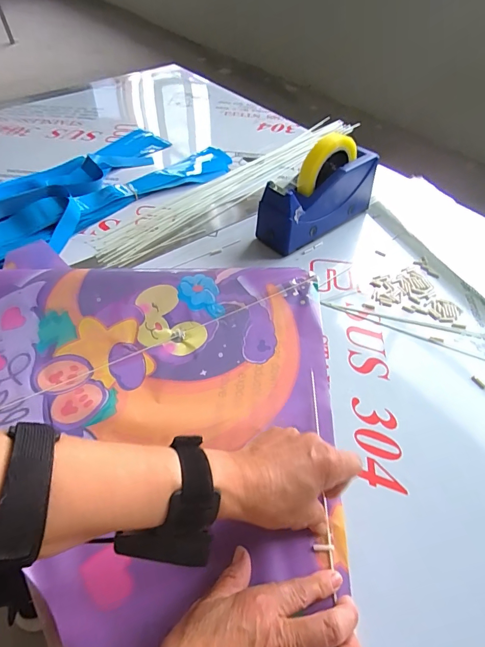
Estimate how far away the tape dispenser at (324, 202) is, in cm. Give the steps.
Opposite edges: (262, 243), (371, 152)
True span ≈ 21.4 cm
Apparent span = √((371 − 262)² + (243 − 152)²) = 142 px
Focal length ≈ 390 px
Distance = focal length × true span / apparent span = 390 × 21.4 / 142 = 58.8 cm
